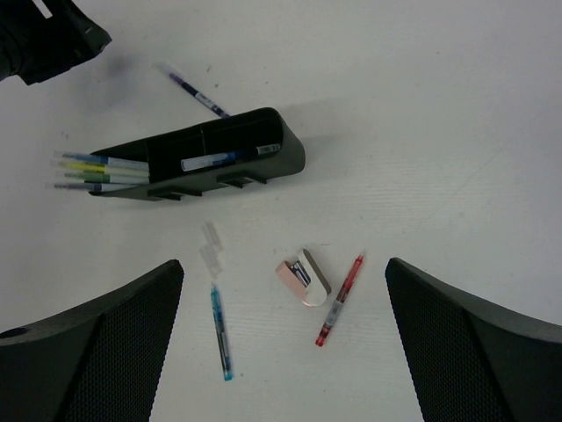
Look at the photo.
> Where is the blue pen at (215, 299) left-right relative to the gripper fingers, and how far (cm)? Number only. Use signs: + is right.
-9.2
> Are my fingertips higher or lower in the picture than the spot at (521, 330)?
Higher.
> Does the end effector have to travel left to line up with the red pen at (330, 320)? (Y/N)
N.
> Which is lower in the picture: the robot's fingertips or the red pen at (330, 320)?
The red pen at (330, 320).
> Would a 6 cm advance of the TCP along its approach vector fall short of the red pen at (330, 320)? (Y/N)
Y.
